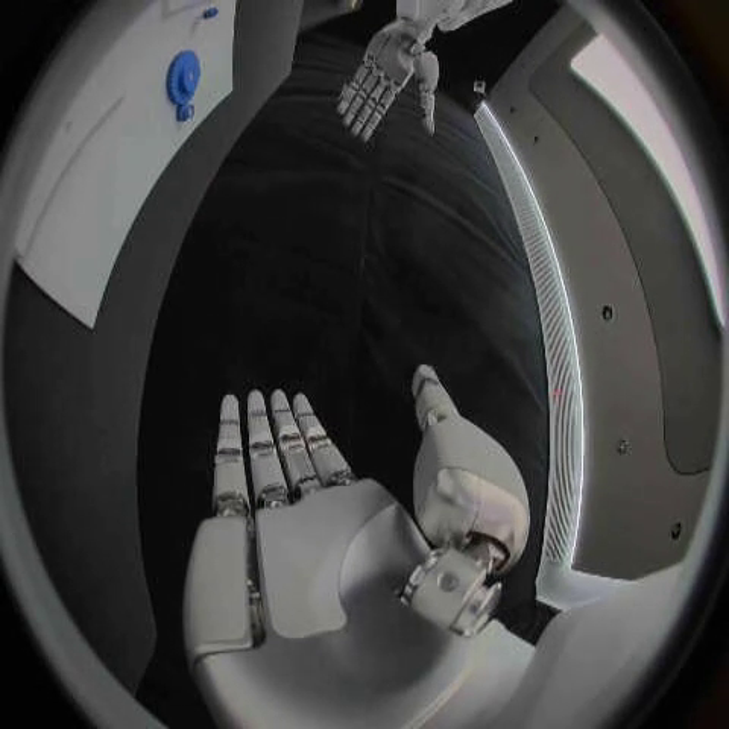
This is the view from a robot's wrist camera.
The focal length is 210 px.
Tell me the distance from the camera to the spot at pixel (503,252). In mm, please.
953 mm or so.

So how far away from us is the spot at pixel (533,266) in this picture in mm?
Roughly 1033 mm from the viewpoint.

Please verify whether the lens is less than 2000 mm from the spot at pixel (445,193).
Yes.

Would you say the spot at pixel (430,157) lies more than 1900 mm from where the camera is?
No.

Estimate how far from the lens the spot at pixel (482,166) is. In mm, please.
The depth is 1183 mm.

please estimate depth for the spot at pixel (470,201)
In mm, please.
About 963 mm from the camera.

